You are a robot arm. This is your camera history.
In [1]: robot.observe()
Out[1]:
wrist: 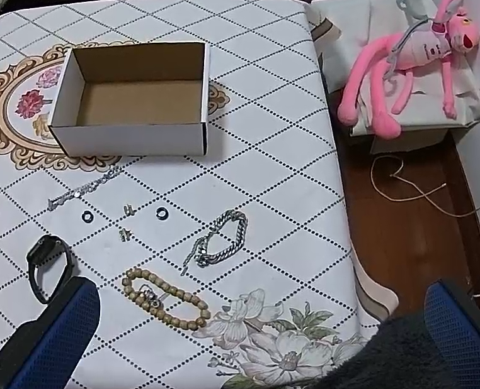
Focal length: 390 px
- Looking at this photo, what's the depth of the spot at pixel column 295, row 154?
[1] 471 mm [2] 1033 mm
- 1
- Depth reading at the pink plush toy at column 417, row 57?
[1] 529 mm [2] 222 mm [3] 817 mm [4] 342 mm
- 3
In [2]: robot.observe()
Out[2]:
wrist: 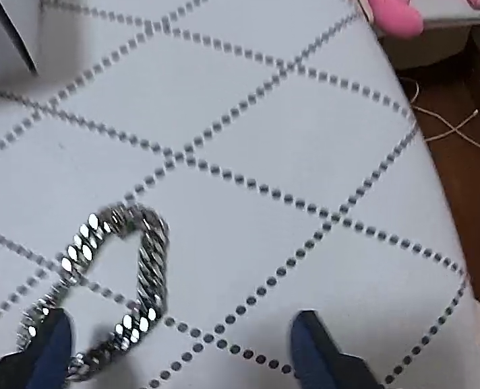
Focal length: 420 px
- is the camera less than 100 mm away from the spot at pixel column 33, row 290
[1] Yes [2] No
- 2
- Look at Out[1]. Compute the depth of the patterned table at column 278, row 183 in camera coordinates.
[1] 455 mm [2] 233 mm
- 1
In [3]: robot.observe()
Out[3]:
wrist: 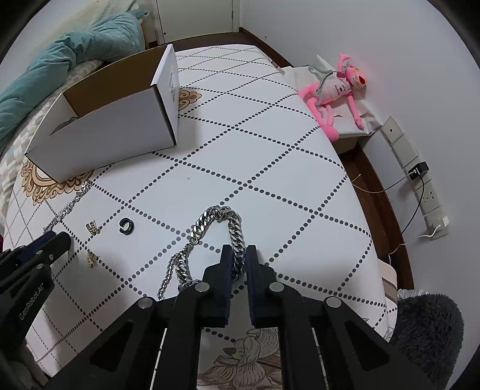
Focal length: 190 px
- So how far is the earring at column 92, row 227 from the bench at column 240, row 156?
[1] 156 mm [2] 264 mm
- 1
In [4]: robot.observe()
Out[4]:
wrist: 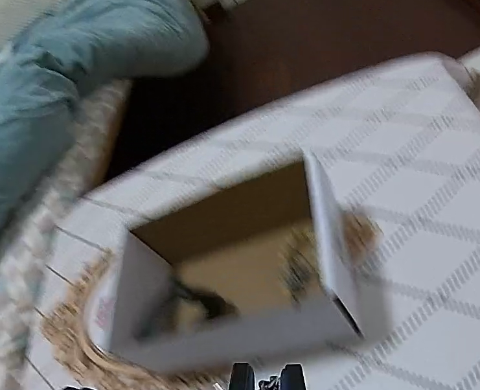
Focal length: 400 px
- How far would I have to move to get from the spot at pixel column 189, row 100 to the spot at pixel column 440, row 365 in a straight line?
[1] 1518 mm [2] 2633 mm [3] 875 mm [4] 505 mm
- 1
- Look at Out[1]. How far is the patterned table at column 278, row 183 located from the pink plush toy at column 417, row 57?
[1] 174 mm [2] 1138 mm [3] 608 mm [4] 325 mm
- 3
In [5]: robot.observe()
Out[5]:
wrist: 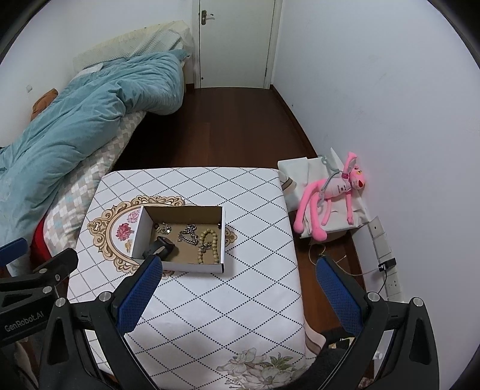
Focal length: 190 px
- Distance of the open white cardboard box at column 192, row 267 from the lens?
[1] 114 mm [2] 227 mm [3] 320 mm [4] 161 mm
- 3
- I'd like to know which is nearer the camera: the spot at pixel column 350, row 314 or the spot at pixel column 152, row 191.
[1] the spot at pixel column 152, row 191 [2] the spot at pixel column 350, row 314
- 2
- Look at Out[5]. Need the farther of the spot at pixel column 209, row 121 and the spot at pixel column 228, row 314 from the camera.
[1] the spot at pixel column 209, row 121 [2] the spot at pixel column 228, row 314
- 1
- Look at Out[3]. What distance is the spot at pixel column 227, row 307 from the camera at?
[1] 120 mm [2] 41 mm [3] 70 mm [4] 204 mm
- 3
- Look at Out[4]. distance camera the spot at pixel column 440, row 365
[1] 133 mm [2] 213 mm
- 2
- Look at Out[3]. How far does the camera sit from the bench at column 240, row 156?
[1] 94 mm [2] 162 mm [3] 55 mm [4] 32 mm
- 2
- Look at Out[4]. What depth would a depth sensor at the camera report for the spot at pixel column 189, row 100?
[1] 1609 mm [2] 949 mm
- 1
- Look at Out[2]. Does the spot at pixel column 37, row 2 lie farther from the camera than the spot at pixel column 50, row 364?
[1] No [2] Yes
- 2
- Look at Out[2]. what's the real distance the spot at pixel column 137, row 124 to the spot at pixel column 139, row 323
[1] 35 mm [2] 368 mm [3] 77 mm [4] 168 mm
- 3
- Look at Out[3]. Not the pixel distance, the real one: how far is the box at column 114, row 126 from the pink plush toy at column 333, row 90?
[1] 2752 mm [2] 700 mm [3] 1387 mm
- 2
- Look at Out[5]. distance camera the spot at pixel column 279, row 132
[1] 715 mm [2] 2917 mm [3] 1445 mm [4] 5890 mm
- 3
